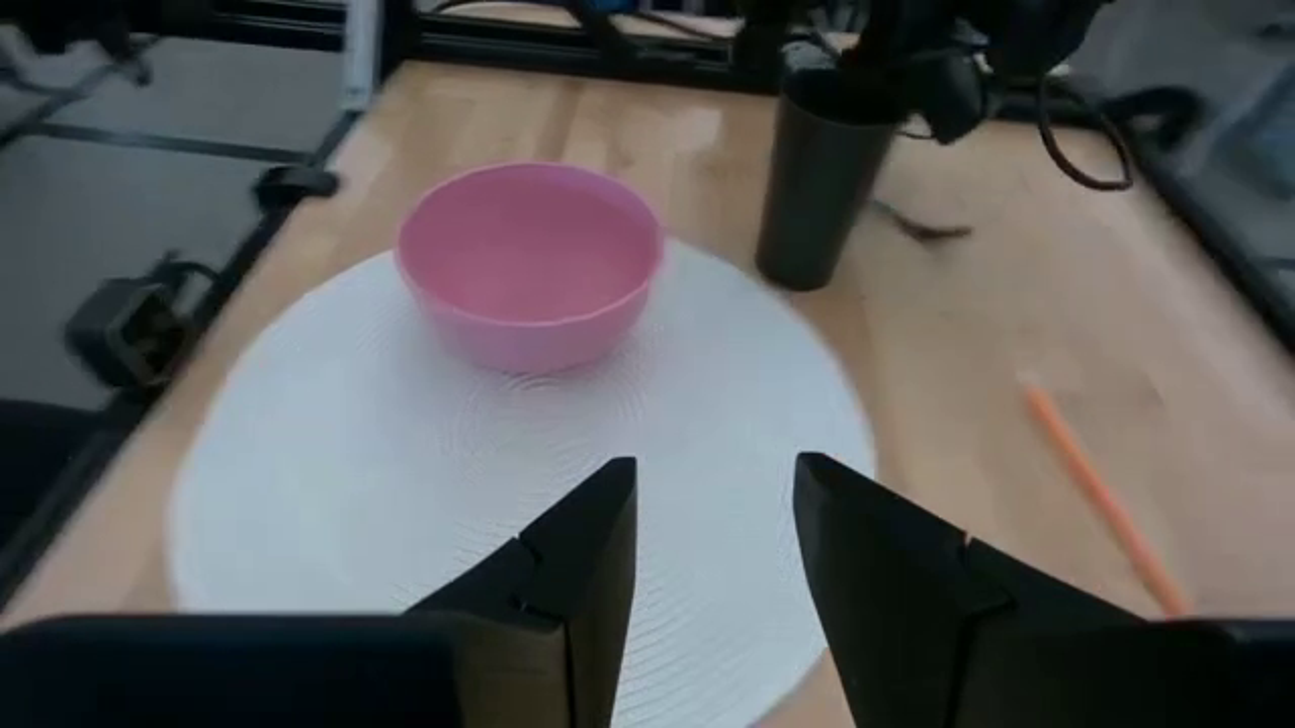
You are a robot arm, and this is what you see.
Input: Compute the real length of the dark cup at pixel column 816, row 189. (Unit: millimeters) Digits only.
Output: 138
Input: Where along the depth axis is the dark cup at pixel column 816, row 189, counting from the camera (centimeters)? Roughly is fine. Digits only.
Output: 41
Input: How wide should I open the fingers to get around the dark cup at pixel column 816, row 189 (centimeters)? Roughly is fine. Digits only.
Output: 6
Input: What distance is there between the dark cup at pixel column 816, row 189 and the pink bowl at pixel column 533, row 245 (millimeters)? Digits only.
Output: 184
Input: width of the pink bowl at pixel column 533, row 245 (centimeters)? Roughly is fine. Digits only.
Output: 14
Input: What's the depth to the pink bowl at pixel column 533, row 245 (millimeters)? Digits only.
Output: 427
